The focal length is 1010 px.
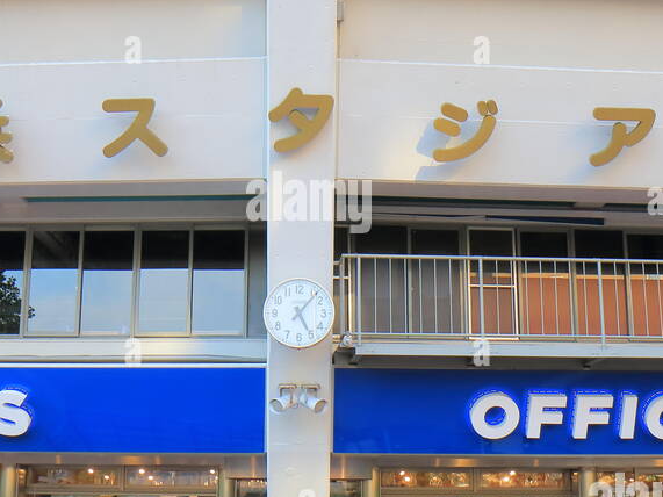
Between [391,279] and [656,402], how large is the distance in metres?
4.75

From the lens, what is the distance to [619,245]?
1844 centimetres

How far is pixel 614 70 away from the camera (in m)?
16.3

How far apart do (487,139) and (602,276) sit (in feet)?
12.0

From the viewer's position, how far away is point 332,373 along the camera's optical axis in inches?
627

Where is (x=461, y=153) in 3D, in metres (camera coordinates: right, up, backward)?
(1.99, 1.45, -15.54)

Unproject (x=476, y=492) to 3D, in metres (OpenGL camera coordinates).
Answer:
(2.54, -4.28, -17.73)

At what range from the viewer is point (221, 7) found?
16.1 m

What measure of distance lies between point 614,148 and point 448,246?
143 inches

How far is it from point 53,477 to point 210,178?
6.24m

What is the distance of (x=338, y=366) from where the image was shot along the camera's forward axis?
16087 mm

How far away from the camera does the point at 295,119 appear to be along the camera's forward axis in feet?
50.0

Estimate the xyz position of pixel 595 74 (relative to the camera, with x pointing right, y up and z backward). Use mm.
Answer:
(4188, 2760, -16198)

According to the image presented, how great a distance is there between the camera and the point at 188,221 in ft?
58.5

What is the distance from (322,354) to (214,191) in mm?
3136

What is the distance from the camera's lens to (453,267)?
57.6ft

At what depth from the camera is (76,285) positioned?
17928mm

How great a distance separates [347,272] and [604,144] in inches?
182
